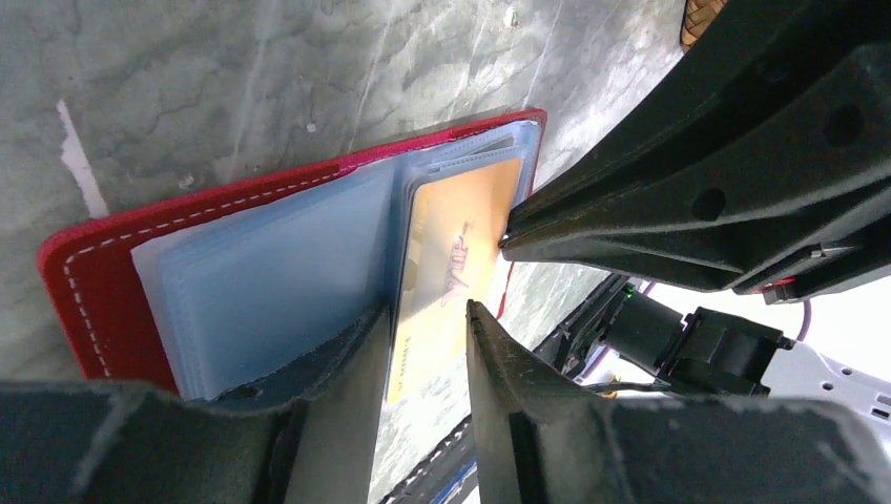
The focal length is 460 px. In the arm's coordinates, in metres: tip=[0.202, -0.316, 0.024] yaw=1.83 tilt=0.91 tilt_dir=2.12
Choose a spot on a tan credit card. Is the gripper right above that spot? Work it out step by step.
Tan credit card: pixel (452, 263)
Where the gripper would land: (421, 305)
Offset right in the picture ≈ 0.014 m
Offset up in the picture ≈ 0.010 m
Picture right, in the arm's axes = (cos(yaw), sin(yaw)) = (cos(1.83), sin(1.83)) = (-0.256, 0.967)
Picture up, in the arm's axes = (-sin(yaw), cos(yaw)) = (-0.967, -0.256)
Move = offset right * picture right + offset up * picture up = 0.014 * (-0.256, 0.967) + 0.010 * (-0.967, -0.256) = (-0.013, 0.011) m
Goal = tip + move = (0.202, -0.316) + (-0.013, 0.011) = (0.189, -0.305) m
Length of the move = sqrt((-0.013)^2 + 0.011^2) = 0.017 m
Lined up (within 0.02 m)? 0.017 < 0.02, so yes
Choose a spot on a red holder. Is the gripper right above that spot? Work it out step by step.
Red holder: pixel (95, 305)
Where the gripper would land: (421, 305)
Offset right in the picture ≈ -0.074 m
Offset up in the picture ≈ 0.049 m
Picture right, in the arm's axes = (cos(yaw), sin(yaw)) = (cos(1.83), sin(1.83)) = (-0.256, 0.967)
Picture up, in the arm's axes = (-sin(yaw), cos(yaw)) = (-0.967, -0.256)
Move = offset right * picture right + offset up * picture up = -0.074 * (-0.256, 0.967) + 0.049 * (-0.967, -0.256) = (-0.028, -0.084) m
Goal = tip + move = (0.202, -0.316) + (-0.028, -0.084) = (0.174, -0.400) m
Length of the move = sqrt((-0.028)^2 + (-0.084)^2) = 0.089 m
Lined up (within 0.02 m)? 0.089 >= 0.02, so no
